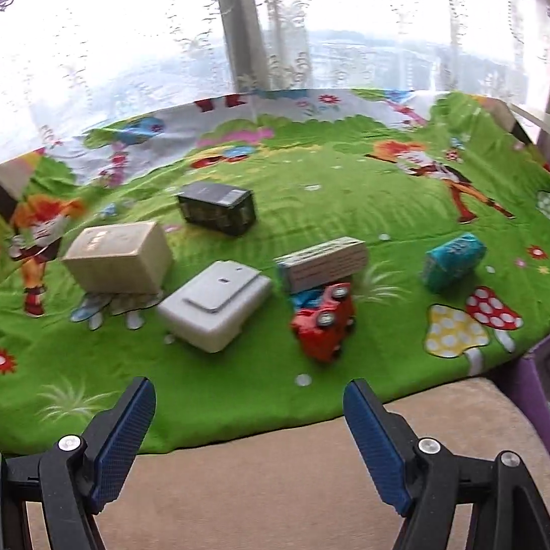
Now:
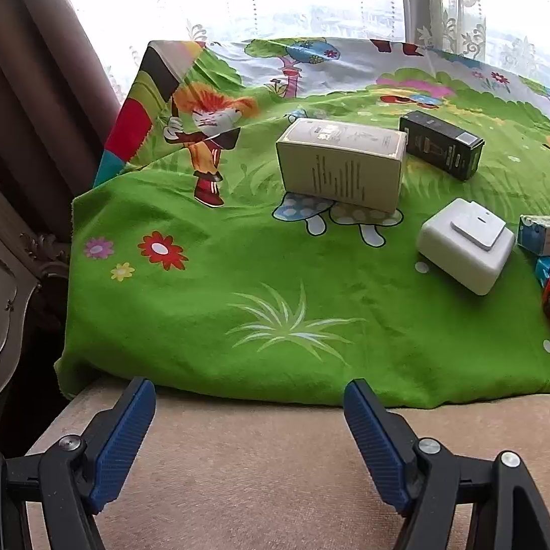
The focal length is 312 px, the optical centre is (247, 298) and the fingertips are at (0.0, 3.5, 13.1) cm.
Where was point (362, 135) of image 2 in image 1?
[119, 236]
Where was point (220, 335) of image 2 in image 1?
[32, 415]
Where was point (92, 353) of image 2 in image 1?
out of view
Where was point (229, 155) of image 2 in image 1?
[53, 265]
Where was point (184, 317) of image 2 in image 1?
[11, 406]
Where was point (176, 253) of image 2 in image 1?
[9, 361]
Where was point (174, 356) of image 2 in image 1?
[9, 432]
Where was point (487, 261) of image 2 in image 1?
[208, 323]
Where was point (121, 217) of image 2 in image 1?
out of view
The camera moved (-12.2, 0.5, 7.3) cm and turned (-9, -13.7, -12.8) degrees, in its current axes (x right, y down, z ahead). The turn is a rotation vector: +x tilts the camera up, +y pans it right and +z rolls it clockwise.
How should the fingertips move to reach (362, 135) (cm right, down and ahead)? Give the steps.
Same point in image 1: (119, 236)
Lens distortion: too large to triangulate
Depth ≈ 20.4 cm
Right of the camera ≈ 8.8 cm
Down from the camera ≈ -12.5 cm
Offset = (right, down, depth) − fingertips = (8.8, -12.5, 20.4) − (0.0, 3.5, 13.1) = (8.8, -16.0, 7.3) cm
Would the fingertips close on that exact spot? no
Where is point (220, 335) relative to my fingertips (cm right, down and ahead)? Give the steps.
Same point in image 1: (32, 415)
Lens distortion: too large to triangulate
Depth ≈ 17.1 cm
Right of the camera = (x − centre x) × depth ÷ focal length = (220 − 247) × 17.1 ÷ 312 = -1.5 cm
Down from the camera = (y − centre y) × depth ÷ focal length = (335 − 298) × 17.1 ÷ 312 = 2.0 cm
Offset = (right, down, depth) − fingertips = (-1.5, 2.0, 17.1) − (0.0, 3.5, 13.1) = (-1.5, -1.5, 4.0) cm
Would the fingertips close on that exact spot? no
